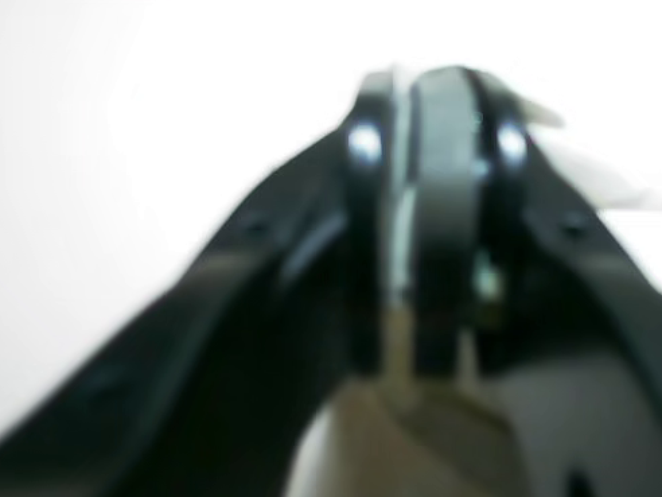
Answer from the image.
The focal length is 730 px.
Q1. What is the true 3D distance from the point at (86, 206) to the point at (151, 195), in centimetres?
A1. 3.2 cm.

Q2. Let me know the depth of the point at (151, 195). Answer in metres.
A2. 0.377 m.

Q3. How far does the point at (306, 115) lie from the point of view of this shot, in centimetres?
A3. 38.1 cm.

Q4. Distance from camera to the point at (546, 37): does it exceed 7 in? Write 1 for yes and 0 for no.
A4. 1

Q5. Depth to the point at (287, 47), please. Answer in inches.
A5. 15.6 in.

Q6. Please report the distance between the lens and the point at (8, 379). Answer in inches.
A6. 14.1 in.

